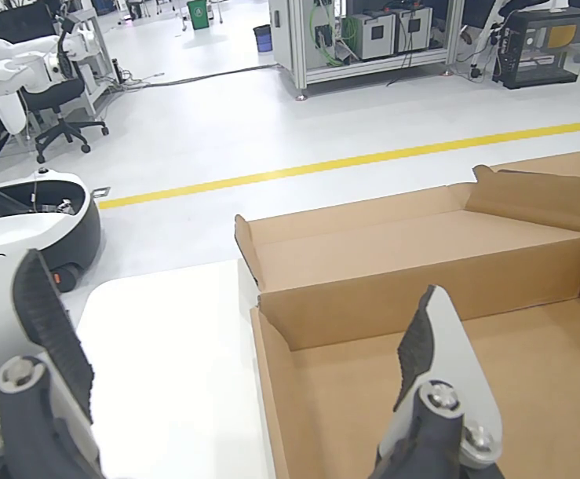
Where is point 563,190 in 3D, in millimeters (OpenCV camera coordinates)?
(268, -48, 406)

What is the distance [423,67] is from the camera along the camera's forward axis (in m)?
3.220

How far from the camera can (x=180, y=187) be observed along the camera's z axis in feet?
6.849

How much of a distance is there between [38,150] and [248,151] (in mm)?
1638

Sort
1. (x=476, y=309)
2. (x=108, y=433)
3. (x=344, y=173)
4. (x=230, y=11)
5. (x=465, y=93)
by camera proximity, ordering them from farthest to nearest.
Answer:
1. (x=230, y=11)
2. (x=465, y=93)
3. (x=344, y=173)
4. (x=476, y=309)
5. (x=108, y=433)

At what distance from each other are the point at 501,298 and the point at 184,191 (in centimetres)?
185.7

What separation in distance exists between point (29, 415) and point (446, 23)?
11.678 feet

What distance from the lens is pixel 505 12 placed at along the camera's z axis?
9.500 ft

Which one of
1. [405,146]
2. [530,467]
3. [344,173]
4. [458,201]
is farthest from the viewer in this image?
[405,146]

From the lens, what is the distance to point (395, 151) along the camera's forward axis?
2.197 m

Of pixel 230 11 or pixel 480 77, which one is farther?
pixel 230 11

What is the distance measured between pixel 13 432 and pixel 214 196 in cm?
195.8

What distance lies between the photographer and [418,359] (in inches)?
4.08

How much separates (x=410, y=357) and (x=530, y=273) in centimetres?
32.1

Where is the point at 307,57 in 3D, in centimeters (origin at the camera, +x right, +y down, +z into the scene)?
(12.1, -132.9, 289.5)

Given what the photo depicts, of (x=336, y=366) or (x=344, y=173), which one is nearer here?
(x=336, y=366)

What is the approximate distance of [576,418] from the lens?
0.957 ft

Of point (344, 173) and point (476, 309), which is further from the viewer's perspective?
point (344, 173)

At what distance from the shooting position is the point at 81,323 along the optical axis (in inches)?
16.08

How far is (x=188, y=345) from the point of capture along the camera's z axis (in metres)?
0.381

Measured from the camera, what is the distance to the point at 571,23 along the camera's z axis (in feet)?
9.150

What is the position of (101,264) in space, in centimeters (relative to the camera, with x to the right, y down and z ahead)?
(-84.9, 10.7, 159.9)

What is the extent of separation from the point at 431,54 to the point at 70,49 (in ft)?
8.835
